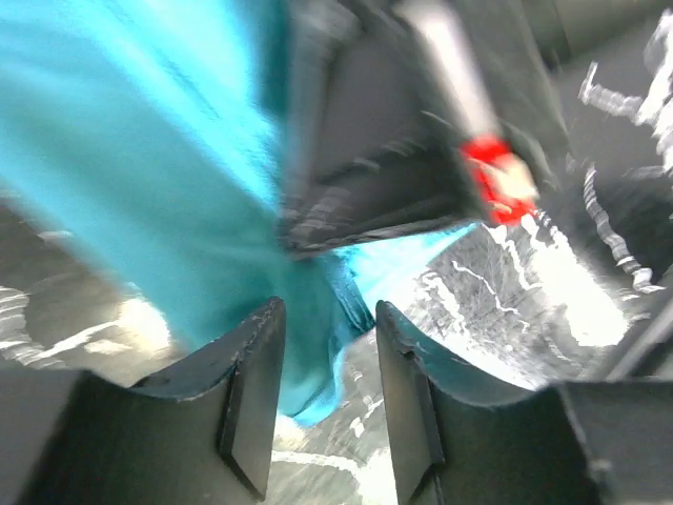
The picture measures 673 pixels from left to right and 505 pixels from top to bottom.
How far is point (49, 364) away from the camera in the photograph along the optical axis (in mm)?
155

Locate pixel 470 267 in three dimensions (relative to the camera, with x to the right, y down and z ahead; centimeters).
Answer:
(6.5, 0.6, 20.0)

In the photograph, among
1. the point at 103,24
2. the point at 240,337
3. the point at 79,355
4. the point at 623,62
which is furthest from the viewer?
the point at 623,62

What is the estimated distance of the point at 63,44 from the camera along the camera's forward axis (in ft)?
0.42

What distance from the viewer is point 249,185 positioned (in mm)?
157

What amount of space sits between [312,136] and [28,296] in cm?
11.9

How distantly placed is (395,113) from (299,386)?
126mm

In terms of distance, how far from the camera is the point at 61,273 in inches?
5.92

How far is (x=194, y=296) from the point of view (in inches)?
6.17

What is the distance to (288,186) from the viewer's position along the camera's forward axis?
0.15 meters

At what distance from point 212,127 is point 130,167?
32 mm

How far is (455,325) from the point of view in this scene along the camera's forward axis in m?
0.20

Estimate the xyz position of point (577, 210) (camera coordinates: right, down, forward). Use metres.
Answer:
(0.125, -0.024, 0.213)

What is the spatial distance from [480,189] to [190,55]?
0.11 m

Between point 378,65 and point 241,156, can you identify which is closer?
point 378,65

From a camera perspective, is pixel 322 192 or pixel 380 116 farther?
pixel 322 192

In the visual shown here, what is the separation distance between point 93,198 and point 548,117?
14.4 centimetres

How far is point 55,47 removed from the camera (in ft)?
0.42

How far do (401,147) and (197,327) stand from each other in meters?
0.10

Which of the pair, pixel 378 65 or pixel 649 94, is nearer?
pixel 378 65

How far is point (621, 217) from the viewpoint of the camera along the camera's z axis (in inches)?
8.74

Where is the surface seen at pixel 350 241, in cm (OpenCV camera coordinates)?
(0.4, -0.5, 14.3)

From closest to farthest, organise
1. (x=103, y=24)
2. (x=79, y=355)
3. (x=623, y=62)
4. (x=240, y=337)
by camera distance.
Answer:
1. (x=240, y=337)
2. (x=103, y=24)
3. (x=79, y=355)
4. (x=623, y=62)
